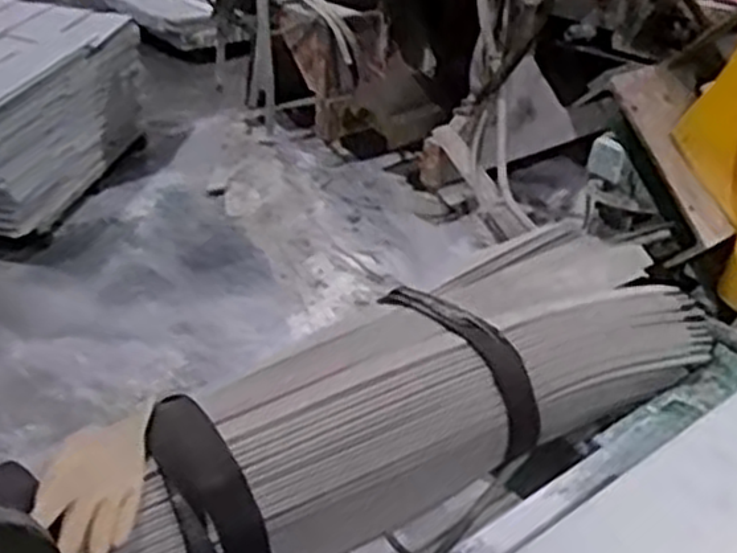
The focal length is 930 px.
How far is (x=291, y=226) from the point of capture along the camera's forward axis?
9.145 ft

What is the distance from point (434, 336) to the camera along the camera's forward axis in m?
1.18

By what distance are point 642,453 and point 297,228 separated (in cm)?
189.4

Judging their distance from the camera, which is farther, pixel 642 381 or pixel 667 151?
pixel 667 151

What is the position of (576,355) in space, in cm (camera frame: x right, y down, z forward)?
(26.0, 9.8, 116.6)

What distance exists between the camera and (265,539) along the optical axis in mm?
988

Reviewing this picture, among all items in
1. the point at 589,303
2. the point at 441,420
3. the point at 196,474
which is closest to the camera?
the point at 196,474

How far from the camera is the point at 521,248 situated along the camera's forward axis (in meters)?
1.38

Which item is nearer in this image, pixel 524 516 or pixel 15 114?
pixel 524 516

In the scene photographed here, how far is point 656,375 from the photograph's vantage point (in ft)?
3.91

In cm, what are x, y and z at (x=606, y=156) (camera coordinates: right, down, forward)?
(57.4, -28.9, 224.3)

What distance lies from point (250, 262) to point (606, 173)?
1.03 m

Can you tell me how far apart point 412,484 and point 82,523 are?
37.0 cm

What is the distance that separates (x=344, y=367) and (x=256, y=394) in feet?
0.39

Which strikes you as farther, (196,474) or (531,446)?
(531,446)

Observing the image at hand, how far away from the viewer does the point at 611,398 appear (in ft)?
3.89

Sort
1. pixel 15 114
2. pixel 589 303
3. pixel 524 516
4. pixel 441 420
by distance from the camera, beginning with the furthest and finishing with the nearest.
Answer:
pixel 15 114
pixel 589 303
pixel 441 420
pixel 524 516

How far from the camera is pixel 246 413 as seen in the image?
3.508ft

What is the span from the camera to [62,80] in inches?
108.81

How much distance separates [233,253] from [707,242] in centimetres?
159.8

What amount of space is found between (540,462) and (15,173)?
1.93 metres

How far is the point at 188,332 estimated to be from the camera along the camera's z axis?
8.024ft

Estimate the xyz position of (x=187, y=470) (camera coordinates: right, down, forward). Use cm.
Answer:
(-19.3, 20.7, 98.8)
